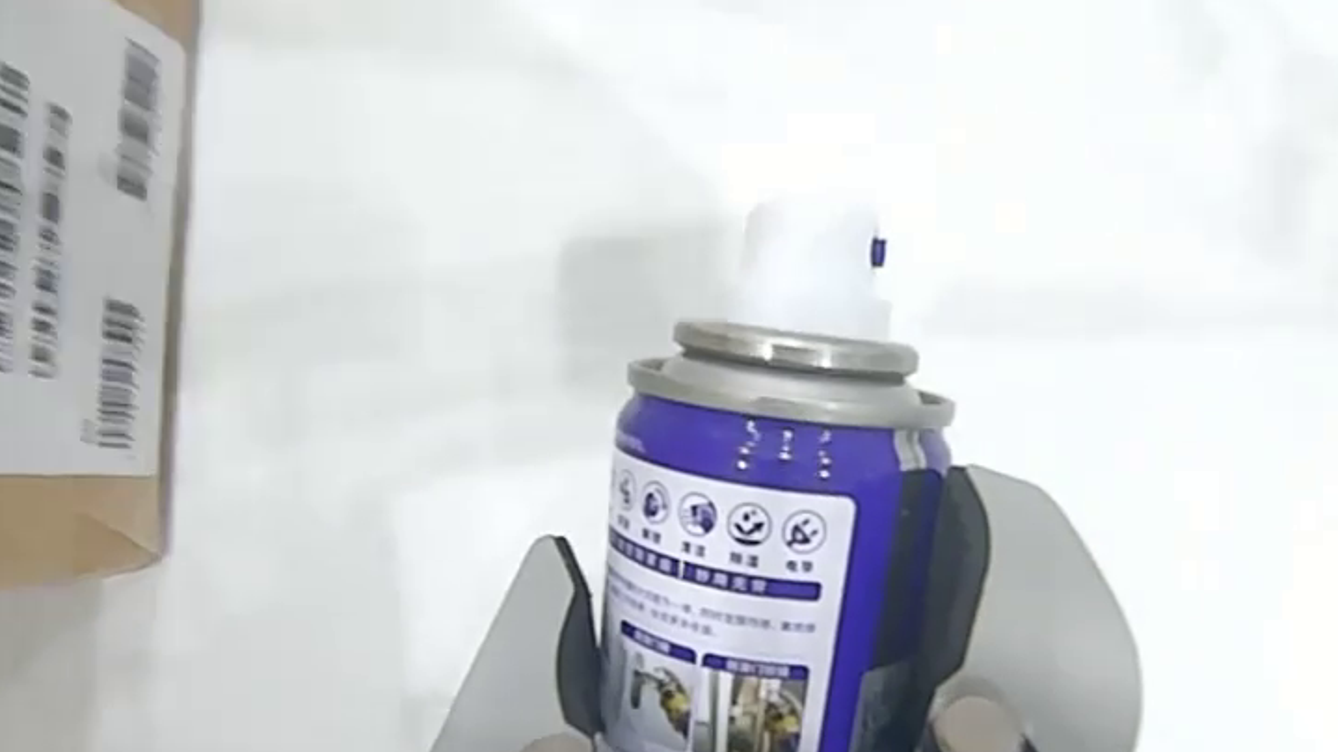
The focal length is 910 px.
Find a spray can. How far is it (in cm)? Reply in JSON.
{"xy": [780, 462], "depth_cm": 9.6}
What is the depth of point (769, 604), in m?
0.098
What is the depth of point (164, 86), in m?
0.195
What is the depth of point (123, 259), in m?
0.191
